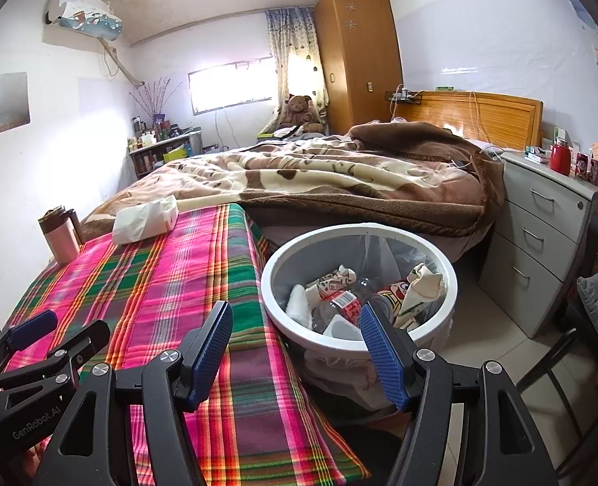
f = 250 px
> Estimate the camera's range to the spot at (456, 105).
1.152 meters
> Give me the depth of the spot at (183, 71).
2.097 meters
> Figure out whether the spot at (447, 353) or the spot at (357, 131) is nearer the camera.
The spot at (447, 353)
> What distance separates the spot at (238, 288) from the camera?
0.297 meters
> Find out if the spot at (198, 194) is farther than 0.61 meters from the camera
Yes
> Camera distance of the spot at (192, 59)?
2.055 meters
